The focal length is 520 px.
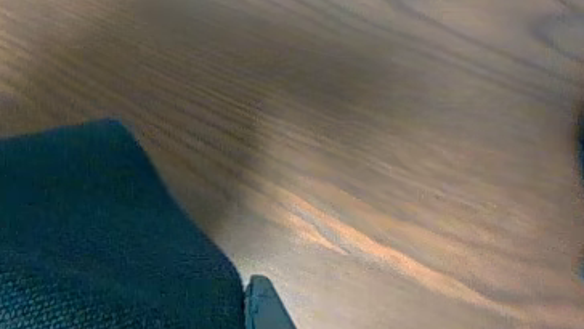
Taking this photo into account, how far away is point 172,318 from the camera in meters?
0.080

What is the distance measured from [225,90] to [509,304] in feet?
0.987

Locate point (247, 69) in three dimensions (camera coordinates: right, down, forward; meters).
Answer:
(-0.043, -0.091, 0.495)

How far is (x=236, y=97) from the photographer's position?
48.9 centimetres

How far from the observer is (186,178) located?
0.472 meters

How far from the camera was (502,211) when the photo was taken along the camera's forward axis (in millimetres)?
461

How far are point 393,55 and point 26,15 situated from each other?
0.380 meters

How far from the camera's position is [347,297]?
1.469 feet

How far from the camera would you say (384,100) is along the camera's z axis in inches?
19.10

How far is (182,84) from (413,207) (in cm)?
24.0

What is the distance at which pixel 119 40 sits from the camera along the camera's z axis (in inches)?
19.89

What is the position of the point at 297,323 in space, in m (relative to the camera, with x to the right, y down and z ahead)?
(0.003, 0.131, 0.444)

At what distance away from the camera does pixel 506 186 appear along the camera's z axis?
466mm

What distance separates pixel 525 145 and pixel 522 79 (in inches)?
2.40

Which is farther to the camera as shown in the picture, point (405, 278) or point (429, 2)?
point (429, 2)

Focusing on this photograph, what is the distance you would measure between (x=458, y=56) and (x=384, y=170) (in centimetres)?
12.9

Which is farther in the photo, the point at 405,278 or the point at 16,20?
the point at 16,20

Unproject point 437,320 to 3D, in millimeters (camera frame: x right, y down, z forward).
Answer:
(115, 124, 443)

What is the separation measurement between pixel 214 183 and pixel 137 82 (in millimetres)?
129

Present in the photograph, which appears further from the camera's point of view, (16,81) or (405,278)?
(16,81)

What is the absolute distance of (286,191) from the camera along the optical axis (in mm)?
468
